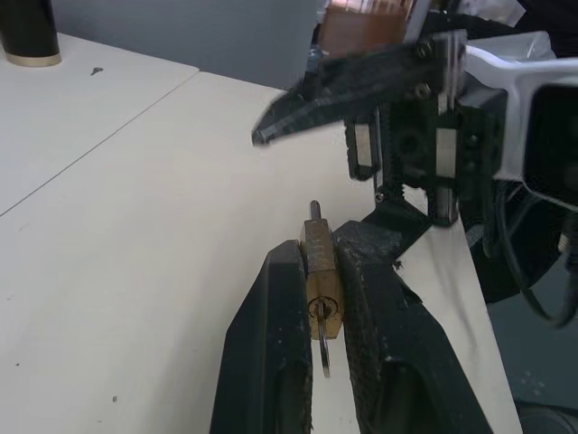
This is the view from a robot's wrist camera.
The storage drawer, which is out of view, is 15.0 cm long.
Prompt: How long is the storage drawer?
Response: The storage drawer is 15.0 cm long.

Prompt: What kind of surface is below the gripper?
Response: A white tabletop with small dark marks.

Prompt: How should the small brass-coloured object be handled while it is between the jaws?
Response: Grip its sides firmly, avoiding the thin metal end.

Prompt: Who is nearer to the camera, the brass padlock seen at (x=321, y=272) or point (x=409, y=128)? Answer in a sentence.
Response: The brass padlock seen at (x=321, y=272) is closer.

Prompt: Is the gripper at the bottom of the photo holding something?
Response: Yes, it is.

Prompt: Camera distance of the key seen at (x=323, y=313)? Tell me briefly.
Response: Around 9.0 cm.

